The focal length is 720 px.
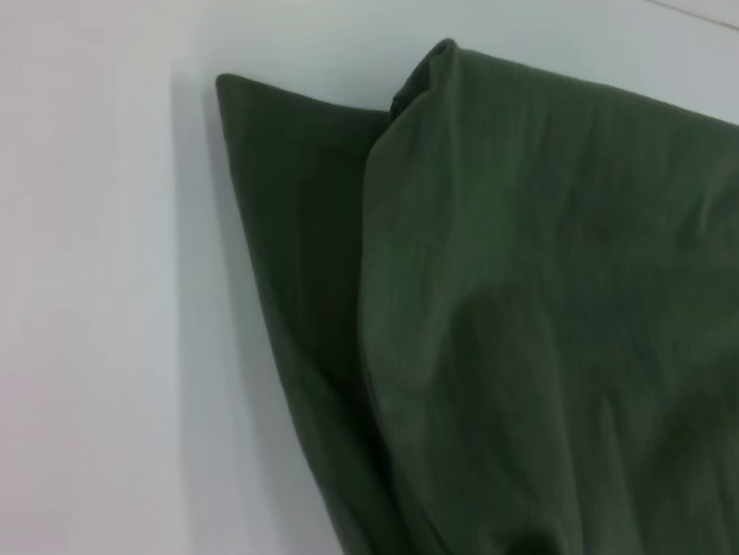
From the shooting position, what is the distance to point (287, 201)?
0.788 ft

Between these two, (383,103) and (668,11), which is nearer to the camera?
(383,103)

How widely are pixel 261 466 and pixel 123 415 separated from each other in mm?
42

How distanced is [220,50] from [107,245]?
8.5cm

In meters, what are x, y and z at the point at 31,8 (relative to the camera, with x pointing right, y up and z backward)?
(-0.108, 0.086, -0.233)

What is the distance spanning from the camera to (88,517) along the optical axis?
190mm

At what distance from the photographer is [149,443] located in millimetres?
202

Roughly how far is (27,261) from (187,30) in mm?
100

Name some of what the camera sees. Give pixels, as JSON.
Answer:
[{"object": "shirt", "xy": [526, 312]}]

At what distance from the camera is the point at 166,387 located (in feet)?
0.686

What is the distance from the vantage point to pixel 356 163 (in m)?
0.257

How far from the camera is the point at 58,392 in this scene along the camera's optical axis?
19.8 centimetres

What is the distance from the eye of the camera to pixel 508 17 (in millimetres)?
326

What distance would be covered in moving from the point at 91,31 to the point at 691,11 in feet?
0.992

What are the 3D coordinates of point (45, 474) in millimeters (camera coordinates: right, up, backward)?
(-84, -51, -190)

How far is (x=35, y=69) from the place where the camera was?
0.743 ft

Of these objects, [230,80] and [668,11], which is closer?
[230,80]

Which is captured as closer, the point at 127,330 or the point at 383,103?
the point at 127,330
